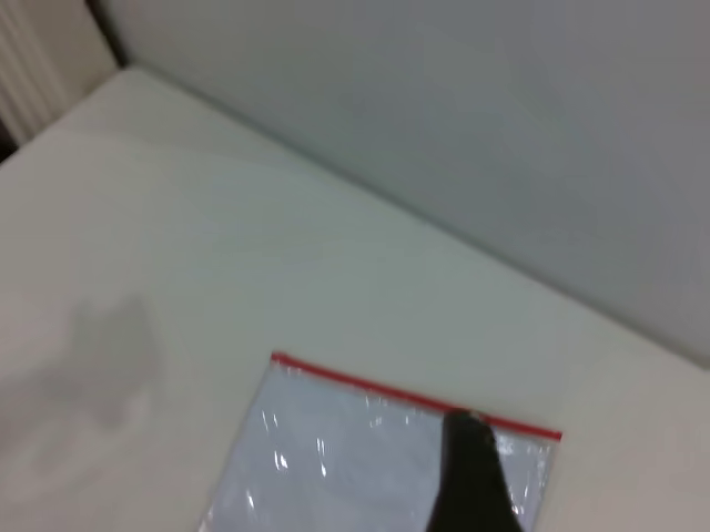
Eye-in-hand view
- I'm wondering how far the bag @ (x=345, y=464) is from the grey wall @ (x=444, y=110). Answer in centimetres. Tell me briefly.
- Best guess: 37.3 cm.
- how far away is the grey wall @ (x=444, y=110) from the camera in this shot
Answer in centimetres. Tell me briefly.
- Estimated at 66.6 cm.
- Point (x=381, y=416): less than 100 cm from camera? Write 1 for yes and 0 for no.
- 1
- From the camera's viewpoint, is the bag @ (x=345, y=464) closer in than point (x=87, y=70)? Write 1 for yes and 0 for no.
- 1
- Point (x=487, y=172) and point (x=270, y=114): how much farther off is the second one? Answer in centimetres. Answer in a sentence.
- Point (x=270, y=114) is 21.5 cm farther back.
- Point (x=537, y=400) nearer to the lens than point (x=144, y=289)? Write 1 for yes and 0 for no.
- 1
